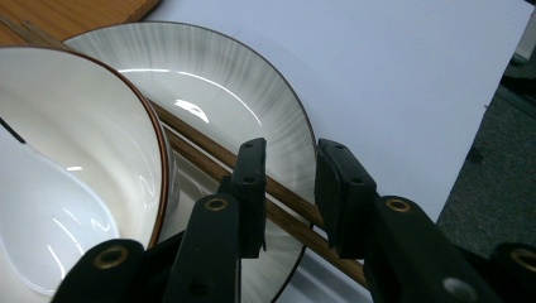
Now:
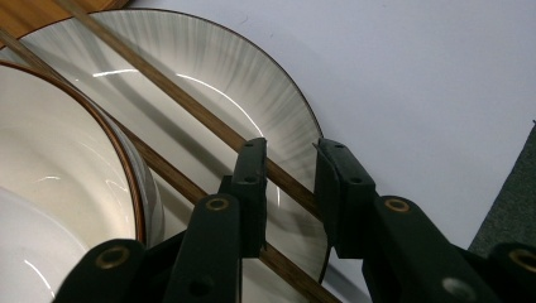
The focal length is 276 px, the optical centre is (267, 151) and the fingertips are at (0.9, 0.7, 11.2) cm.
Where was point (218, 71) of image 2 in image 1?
[216, 69]
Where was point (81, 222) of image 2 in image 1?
[112, 206]
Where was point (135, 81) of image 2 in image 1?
[146, 80]
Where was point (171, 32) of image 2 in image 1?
[176, 39]
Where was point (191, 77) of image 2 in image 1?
[194, 75]
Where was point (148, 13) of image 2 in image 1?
[158, 24]
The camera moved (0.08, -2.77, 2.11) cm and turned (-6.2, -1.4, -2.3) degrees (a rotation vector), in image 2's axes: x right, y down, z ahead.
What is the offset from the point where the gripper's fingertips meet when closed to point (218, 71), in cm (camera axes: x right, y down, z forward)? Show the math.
In image 1: (216, 69)
Lens distortion: small
Without the rotation = (216, 69) rotated by (6.2, 1.4, 2.3) degrees = (225, 34)
Parallax in y = 34 - 71 = -37 px
Pixels from centre = 34 - 151 = -117 px
Depth = (focal length * move down - pixels from centre * move ahead) / parallax = (276 * (-2.77) - (-117) * 2.11) / (-37) = (-764.52 - (-246.87)) / (-37) = -517.65 / (-37) = 14.0 cm
Right of the camera = (x - centre x) * depth / focal length = (218 - 267) * 14.0 / 276 = -2.5 cm
Down from the camera = (y - centre y) * depth / focal length = (71 - 151) * 14.0 / 276 = -4.1 cm
From the fingertips = (right, down, depth) - fingertips = (-2.5, -4.1, 14.0) - (0.9, 0.7, 11.2) = (-3.4, -4.8, 2.8) cm
Would closing now pinch that exact spot? no
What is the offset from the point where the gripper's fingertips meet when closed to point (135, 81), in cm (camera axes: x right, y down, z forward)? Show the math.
In image 1: (146, 80)
Lens distortion: small
Without the rotation = (146, 80) rotated by (6.2, 1.4, 2.3) degrees = (153, 43)
Parallax in y = 43 - 81 = -38 px
Pixels from centre = 43 - 151 = -108 px
Depth = (focal length * move down - pixels from centre * move ahead) / parallax = (276 * (-2.77) - (-108) * 2.11) / (-38) = (-764.52 - (-227.88)) / (-38) = -536.64 / (-38) = 14.1 cm
Right of the camera = (x - centre x) * depth / focal length = (135 - 267) * 14.1 / 276 = -6.7 cm
Down from the camera = (y - centre y) * depth / focal length = (81 - 151) * 14.1 / 276 = -3.6 cm
From the fingertips = (right, down, depth) - fingertips = (-6.7, -3.6, 14.1) - (0.9, 0.7, 11.2) = (-7.6, -4.3, 2.9) cm
Would closing now pinch that exact spot? no
